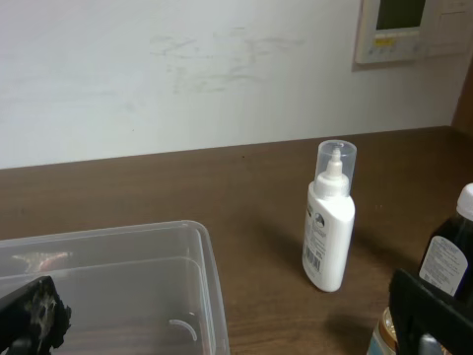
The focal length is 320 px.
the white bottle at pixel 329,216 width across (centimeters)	3.9
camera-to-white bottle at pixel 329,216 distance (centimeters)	26.8
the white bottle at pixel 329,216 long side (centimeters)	14.4
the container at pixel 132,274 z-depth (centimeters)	27.5
